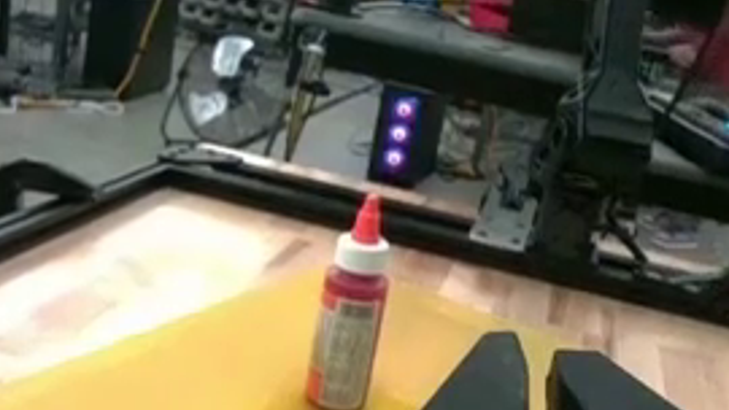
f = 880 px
**Question:** Quick one: depth of the spot at (622, 82)? A rough figure will do.
**Answer:** 709 millimeters.

**Question:** Need depth of the spot at (614, 330) from the camera. A rough figure will do.
**Answer:** 795 millimeters.

**Question:** I'm checking: the spot at (363, 260) further than 1000 millimeters from the camera? (yes/no)
**Answer:** No.

**Question:** What is the distance between the camera and the spot at (252, 68)? A rough figure will do.
**Answer:** 3328 millimeters.

